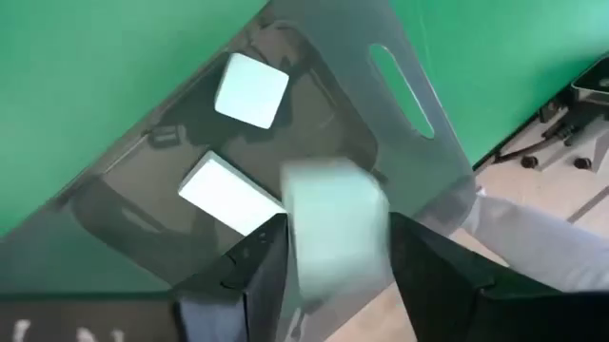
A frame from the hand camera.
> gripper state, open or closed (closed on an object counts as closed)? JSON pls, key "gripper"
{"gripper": "closed"}
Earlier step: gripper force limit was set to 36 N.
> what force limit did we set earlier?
36 N
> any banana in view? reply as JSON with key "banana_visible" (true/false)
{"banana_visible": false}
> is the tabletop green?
Yes, the tabletop is green.
